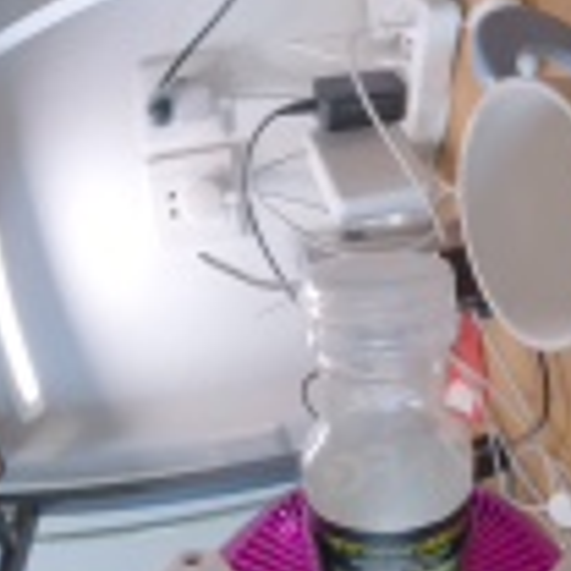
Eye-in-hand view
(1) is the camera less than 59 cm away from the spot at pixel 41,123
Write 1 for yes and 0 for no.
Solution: 1
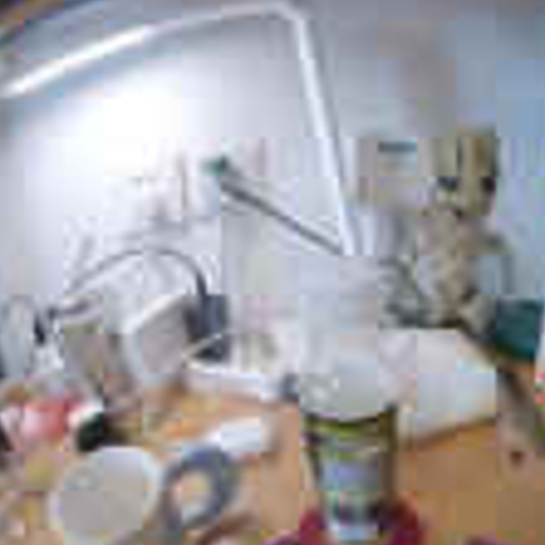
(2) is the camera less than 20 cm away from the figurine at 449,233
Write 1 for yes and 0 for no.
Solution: 0
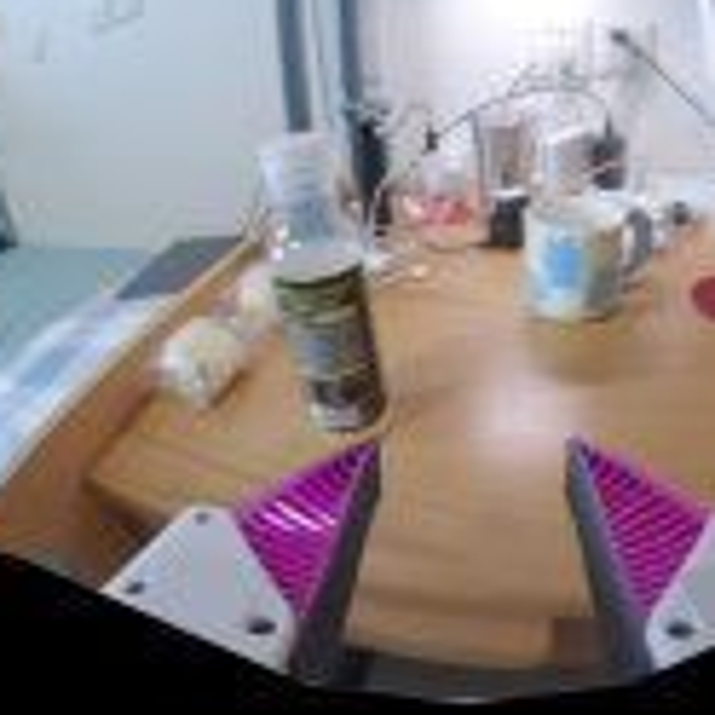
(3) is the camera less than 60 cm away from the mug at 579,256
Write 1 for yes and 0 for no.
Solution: 1
